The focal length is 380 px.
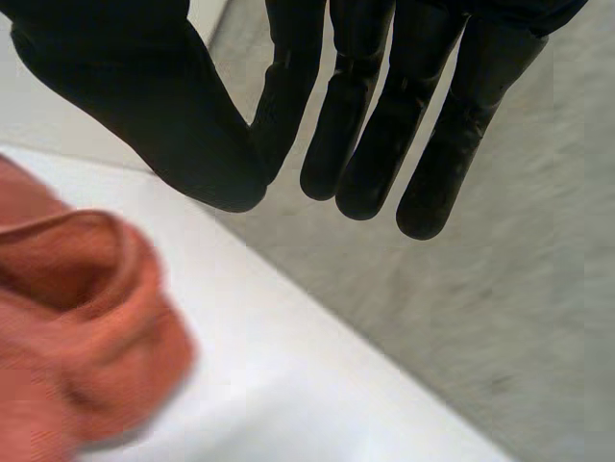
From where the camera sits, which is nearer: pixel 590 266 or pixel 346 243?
pixel 590 266

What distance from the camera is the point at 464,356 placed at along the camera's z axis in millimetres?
532

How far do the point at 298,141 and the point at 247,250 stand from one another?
218 mm

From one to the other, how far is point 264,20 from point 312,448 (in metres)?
0.724

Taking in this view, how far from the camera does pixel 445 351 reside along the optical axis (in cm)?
54.6

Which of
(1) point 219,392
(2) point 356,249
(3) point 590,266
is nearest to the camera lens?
(1) point 219,392

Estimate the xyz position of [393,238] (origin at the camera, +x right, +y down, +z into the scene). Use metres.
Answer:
(0.139, 0.016, 0.590)

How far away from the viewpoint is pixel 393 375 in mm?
541

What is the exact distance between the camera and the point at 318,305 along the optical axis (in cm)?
63.1

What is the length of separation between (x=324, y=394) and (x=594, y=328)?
0.342 m

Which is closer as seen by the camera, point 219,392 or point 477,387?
point 219,392

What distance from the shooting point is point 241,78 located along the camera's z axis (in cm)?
75.5

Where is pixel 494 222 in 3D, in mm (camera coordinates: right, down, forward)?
(262, -7, 520)

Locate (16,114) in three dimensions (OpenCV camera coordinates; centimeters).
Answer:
(-45.9, -18.2, 59.9)

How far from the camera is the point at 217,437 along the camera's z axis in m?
0.307

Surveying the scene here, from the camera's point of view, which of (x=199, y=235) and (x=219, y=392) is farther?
(x=199, y=235)

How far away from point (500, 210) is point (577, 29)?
245 mm

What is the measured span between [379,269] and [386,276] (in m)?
0.016

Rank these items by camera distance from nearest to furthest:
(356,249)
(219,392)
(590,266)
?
(219,392) < (590,266) < (356,249)

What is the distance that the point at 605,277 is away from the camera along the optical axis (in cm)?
45.7

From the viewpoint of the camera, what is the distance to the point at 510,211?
1.674 ft

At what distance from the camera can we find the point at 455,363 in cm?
53.8

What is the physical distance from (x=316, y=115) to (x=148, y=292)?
476mm
